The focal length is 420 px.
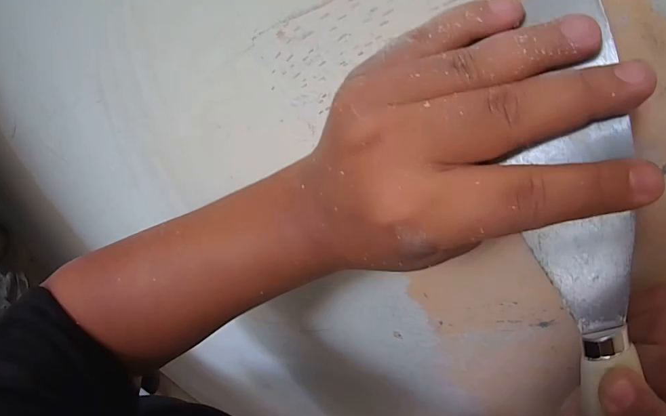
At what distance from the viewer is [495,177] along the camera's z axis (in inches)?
4.70

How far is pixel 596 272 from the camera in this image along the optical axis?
119 mm

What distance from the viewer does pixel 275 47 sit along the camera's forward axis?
0.643 ft

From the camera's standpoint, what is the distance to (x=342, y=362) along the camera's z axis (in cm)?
42.6

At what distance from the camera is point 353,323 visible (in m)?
0.353

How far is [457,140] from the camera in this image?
12.3cm

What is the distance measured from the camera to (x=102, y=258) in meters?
0.230

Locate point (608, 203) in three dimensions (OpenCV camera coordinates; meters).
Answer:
(0.082, -0.002, 0.105)

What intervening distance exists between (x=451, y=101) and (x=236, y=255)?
5.15 inches

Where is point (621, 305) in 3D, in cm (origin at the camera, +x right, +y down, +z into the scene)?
(9.6, 3.3, 11.4)

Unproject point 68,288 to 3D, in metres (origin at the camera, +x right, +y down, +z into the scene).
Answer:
(-0.167, 0.049, 0.220)

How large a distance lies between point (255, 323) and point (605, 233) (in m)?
0.406

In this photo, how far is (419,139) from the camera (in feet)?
0.414

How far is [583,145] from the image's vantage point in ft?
0.393

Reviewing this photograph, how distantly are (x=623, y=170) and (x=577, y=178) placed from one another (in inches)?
0.61

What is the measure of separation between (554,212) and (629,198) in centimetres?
2.5

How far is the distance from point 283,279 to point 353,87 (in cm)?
10.0
